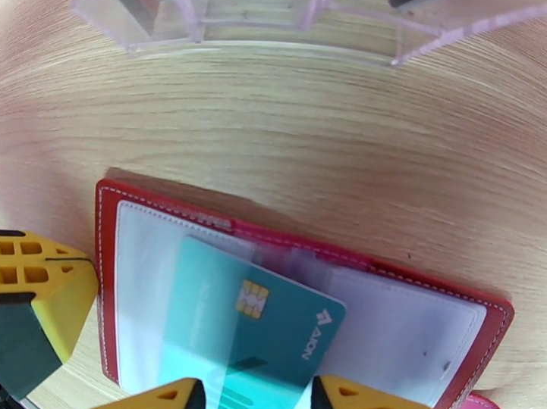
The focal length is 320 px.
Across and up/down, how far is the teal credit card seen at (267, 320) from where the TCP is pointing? Right: 0.2 centimetres; up: 1.8 centimetres
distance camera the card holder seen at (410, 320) Approximately 8.4 centimetres
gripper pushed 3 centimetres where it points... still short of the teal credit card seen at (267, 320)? No
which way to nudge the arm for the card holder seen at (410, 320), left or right Right
